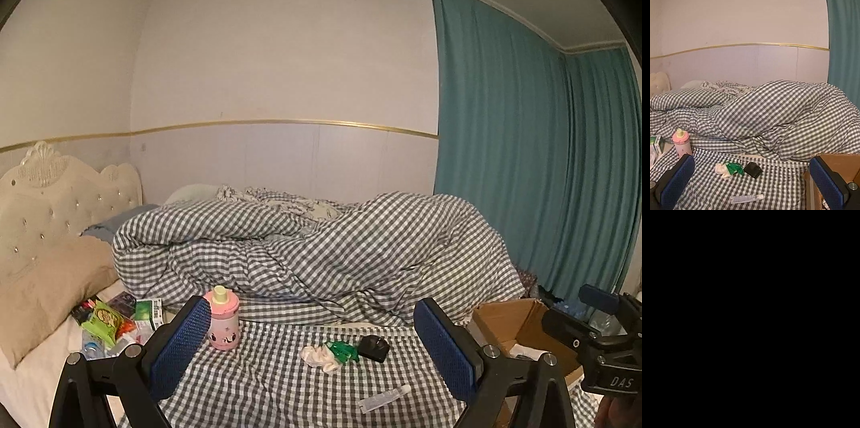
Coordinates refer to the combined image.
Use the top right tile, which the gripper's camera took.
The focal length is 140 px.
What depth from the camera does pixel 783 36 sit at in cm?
122.7

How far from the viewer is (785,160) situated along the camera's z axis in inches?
23.05

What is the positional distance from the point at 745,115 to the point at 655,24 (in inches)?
75.49

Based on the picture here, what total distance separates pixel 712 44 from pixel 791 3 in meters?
0.956

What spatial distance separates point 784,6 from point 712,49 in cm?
88.8

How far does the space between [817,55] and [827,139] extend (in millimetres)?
992

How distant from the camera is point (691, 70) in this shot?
4.986 ft

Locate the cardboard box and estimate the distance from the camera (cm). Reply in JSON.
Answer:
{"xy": [845, 168], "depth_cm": 38.6}

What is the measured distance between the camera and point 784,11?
1135mm

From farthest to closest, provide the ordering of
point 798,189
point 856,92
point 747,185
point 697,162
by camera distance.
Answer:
point 856,92, point 697,162, point 747,185, point 798,189

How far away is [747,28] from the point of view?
1264 millimetres

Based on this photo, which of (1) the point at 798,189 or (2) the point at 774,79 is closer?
(1) the point at 798,189

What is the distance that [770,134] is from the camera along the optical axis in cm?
58.5

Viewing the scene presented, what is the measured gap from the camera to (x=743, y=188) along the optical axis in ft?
1.456

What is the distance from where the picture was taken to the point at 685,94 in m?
0.704

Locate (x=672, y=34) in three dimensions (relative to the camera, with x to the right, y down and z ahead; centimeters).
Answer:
(-106.9, -96.3, 141.9)

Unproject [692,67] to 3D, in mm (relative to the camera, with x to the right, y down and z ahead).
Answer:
(-744, -468, 1504)

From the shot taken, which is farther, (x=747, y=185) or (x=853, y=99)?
(x=853, y=99)
